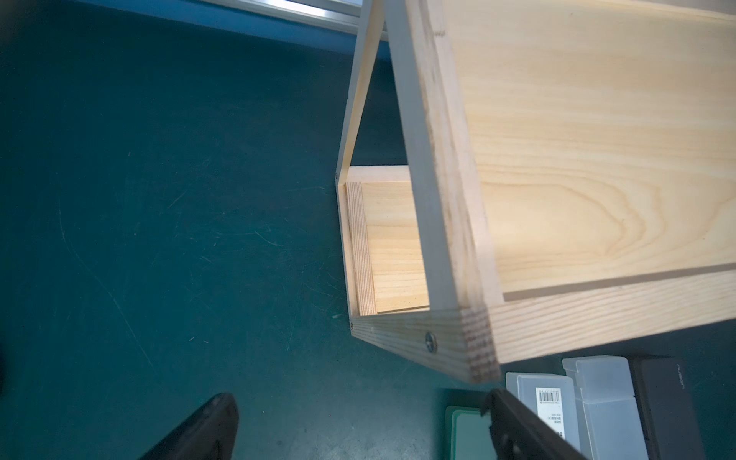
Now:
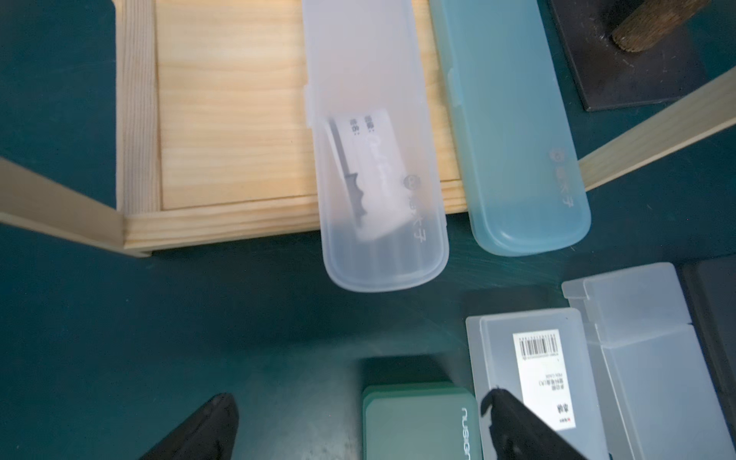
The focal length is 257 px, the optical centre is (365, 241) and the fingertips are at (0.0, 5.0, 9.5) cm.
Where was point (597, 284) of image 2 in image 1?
[583, 364]
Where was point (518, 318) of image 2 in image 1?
[538, 378]
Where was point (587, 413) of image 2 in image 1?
[572, 439]
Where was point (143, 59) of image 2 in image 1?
[360, 222]
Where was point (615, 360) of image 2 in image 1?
[590, 411]
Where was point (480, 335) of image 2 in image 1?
[517, 385]
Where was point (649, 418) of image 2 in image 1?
[606, 449]
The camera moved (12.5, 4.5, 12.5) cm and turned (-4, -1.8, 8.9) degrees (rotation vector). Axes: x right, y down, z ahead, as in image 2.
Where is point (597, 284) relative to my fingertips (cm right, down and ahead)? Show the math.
In image 1: (583, 364)
Lens distortion: small, but non-square pixels can throw off triangulation
Depth ~ 17.5 cm
Right of the camera ~ 15.8 cm
Down from the camera ~ 2.7 cm
Offset = (right, down, depth) - fingertips = (15.8, 2.7, 17.5) - (0.0, 5.0, 9.5) = (15.8, -2.3, 8.0) cm
Between the fingers? no
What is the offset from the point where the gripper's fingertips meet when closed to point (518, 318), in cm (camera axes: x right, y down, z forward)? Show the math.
In image 1: (538, 378)
Lens distortion: small
Without the rotation = (538, 378) rotated by (4, 1.8, -8.9) degrees = (562, 330)
Shift in x = 562 - 518 = 44 px
Pixels from centre = 562 - 365 = 197 px
Depth = (focal length * move right - pixels from centre * move ahead) / shift = (257 * 12.5 - 197 * 12.5) / 44 = (3212.5 - 2462.5) / 44 = 750 / 44 = 17.0 cm
Right of the camera ~ 10.2 cm
Down from the camera ~ 4.8 cm
Offset = (right, down, depth) - fingertips = (10.2, 4.8, 17.0) - (0.0, 5.0, 9.5) = (10.2, -0.2, 7.5) cm
Between the fingers? no
